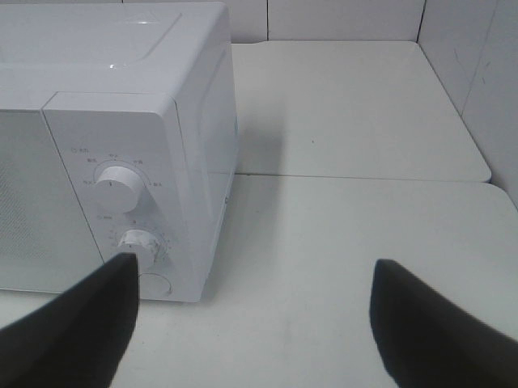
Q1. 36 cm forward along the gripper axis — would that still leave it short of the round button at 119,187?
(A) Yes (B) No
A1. B

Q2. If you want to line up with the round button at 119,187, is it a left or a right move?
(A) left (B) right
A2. A

